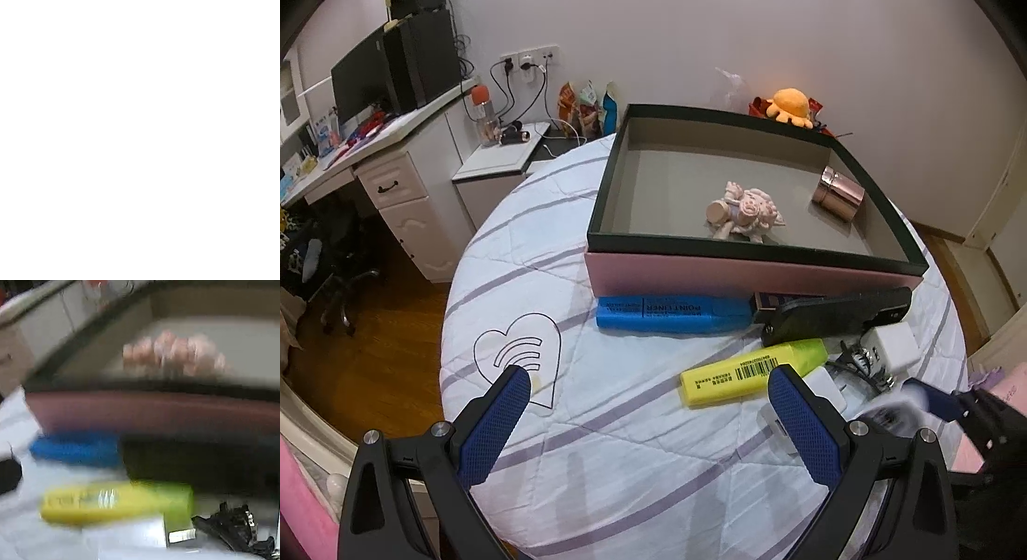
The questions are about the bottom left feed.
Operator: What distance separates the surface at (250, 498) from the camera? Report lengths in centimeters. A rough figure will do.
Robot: 16cm
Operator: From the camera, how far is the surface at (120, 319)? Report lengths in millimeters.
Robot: 349mm
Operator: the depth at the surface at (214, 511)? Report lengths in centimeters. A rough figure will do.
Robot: 16cm
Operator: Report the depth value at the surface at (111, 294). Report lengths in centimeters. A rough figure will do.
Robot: 124cm
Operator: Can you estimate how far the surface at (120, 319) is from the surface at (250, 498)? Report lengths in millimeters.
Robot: 265mm
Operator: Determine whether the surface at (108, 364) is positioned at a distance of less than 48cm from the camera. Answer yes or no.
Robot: yes
